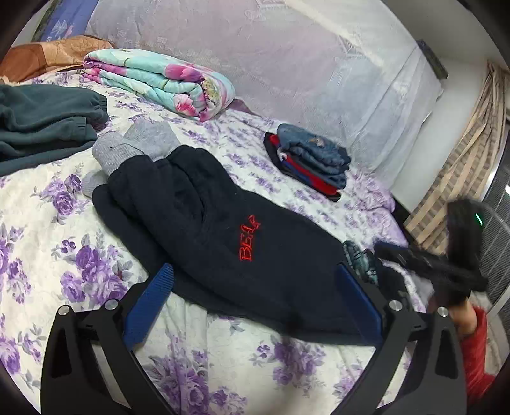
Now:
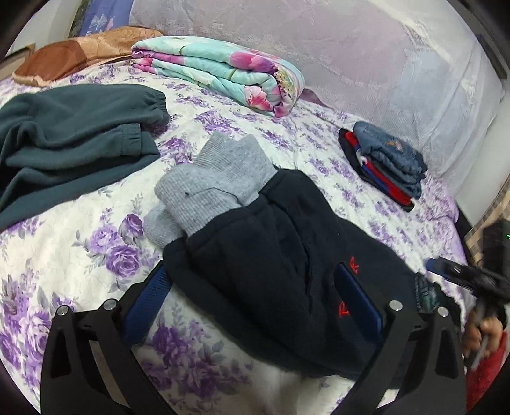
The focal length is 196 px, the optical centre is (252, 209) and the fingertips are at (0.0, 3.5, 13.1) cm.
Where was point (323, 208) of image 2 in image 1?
[222, 176]
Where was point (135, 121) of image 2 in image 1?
[83, 115]
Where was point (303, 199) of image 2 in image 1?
[201, 164]
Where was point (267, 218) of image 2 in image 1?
[166, 170]
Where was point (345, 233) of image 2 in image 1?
[243, 194]
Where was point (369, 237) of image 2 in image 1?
[272, 205]
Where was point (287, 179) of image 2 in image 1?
[187, 150]
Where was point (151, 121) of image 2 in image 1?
[94, 117]
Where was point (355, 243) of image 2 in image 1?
[257, 207]
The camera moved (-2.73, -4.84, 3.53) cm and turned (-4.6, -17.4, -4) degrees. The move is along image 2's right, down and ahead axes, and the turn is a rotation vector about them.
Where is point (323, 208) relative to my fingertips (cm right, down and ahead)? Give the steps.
Match in image 1: (222, 176)
Lens distortion: small
With the camera's turn undone = (222, 176) rotated by (4.6, 17.4, 4) degrees = (285, 159)
Shift in y = 159 - 208 = -49 px
Pixels from centre = 159 - 209 = -50 px
Depth = (focal length × move down - pixels from centre × move ahead) / shift = (196 × (-4.84) - (-50) × 3.53) / (-49) = (-948.64 - (-176.5)) / (-49) = -772.14 / (-49) = 15.8 cm
Right of the camera ≈ 5.9 cm
Down from the camera ≈ -0.1 cm
Offset = (right, down, depth) - fingertips = (5.9, -0.1, 15.8) - (0.0, 3.5, 13.1) = (5.9, -3.6, 2.7) cm
Between the fingers? no
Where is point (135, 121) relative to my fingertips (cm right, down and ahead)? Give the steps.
Match in image 1: (83, 115)
Lens distortion: too large to triangulate
Estimated depth ≈ 13.7 cm
Right of the camera ≈ -10.3 cm
Down from the camera ≈ -7.7 cm
Offset = (right, down, depth) - fingertips = (-10.3, -7.7, 13.7) - (0.0, 3.5, 13.1) = (-10.3, -11.2, 0.6) cm
Between the fingers? no
